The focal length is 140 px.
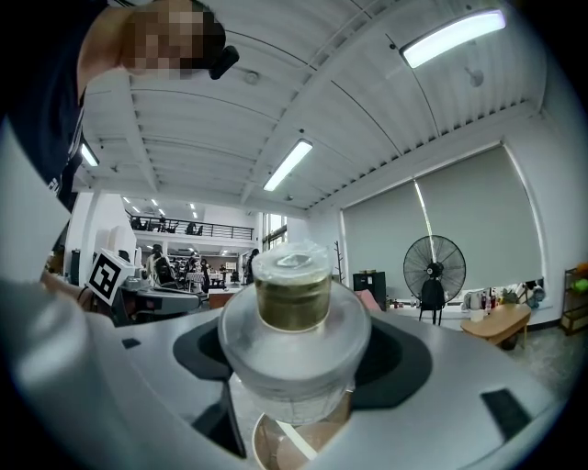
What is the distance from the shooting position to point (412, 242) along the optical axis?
6.554ft

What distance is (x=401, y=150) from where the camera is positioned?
1.78 meters

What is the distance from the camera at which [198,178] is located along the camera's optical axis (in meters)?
2.37

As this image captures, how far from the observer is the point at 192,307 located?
18.3 centimetres

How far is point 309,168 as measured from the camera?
7.816 ft

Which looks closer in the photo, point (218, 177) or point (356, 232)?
point (218, 177)

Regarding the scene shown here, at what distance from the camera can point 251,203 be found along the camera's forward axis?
10.816 feet

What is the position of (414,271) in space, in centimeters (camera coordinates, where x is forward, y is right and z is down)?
(137.7, 144.9, 41.5)

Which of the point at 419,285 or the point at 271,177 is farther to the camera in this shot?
the point at 271,177

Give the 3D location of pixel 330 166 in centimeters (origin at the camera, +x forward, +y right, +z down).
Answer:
(234.1, 61.5, -130.1)

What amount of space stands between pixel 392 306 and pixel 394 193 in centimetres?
212.9

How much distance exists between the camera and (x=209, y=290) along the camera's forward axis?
7.914 ft

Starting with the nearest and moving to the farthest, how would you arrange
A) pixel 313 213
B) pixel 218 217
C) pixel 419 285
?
pixel 419 285
pixel 313 213
pixel 218 217

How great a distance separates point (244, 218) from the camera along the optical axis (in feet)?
22.14

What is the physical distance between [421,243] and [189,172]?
12.685 ft

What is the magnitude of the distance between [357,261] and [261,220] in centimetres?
493.4

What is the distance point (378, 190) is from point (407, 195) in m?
0.58
